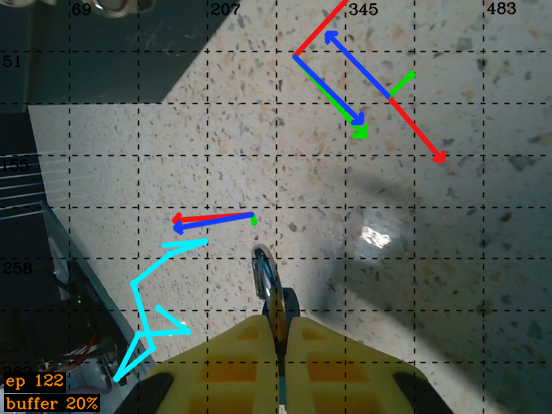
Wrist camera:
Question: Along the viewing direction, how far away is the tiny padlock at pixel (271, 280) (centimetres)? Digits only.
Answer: 9

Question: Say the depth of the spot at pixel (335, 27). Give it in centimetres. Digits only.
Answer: 9

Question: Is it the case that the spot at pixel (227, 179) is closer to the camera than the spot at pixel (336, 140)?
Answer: No.

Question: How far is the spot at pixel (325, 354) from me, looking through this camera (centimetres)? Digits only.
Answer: 7

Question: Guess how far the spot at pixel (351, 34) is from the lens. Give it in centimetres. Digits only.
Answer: 9

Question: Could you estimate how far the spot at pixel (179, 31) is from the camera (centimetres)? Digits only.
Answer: 12

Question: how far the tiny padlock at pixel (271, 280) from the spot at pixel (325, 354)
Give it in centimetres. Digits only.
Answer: 3

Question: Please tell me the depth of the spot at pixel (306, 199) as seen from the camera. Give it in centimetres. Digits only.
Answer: 11

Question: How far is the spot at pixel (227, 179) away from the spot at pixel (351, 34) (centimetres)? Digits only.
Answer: 8

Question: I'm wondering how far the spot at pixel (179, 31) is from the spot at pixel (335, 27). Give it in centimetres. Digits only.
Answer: 6

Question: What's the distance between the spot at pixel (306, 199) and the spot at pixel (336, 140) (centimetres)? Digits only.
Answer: 2

